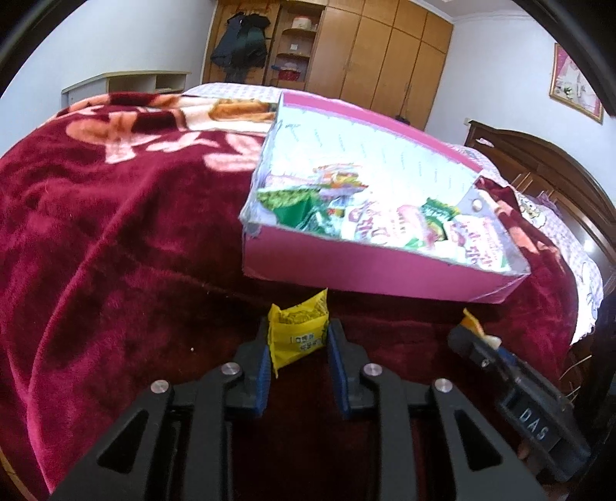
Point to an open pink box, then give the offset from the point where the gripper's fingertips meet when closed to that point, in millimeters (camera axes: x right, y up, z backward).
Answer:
(366, 270), offset (43, 30, -12)

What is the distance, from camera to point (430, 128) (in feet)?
7.513

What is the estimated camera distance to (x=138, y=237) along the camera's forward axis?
0.445 feet

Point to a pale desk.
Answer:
[127,83]

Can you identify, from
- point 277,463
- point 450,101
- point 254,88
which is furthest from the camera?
point 450,101

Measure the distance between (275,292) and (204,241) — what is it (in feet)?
0.202

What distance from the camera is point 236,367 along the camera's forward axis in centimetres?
8.0

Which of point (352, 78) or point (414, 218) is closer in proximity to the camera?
point (414, 218)

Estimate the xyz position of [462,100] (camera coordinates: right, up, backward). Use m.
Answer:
(1.809, 1.785, -1.642)

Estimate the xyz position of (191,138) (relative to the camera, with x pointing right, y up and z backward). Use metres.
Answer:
(-0.145, 0.171, -0.268)

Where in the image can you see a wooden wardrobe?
(385, 58)

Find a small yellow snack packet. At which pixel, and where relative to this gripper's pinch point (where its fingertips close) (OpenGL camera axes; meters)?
[298, 339], offset (0.001, -0.002, 0.021)

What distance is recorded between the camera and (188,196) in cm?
17.5

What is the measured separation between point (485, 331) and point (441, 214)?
124 millimetres

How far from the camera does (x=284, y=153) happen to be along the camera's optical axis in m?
0.247

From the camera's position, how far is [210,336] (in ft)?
0.409

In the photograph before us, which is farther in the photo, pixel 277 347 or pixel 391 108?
pixel 391 108

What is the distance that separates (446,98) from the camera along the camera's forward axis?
6.195 ft

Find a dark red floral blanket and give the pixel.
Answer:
[116,231]

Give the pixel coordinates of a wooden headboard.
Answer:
(539,162)

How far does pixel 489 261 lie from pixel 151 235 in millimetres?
276

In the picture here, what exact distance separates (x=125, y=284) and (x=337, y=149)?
0.242 m

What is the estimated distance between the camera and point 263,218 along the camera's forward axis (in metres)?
0.150
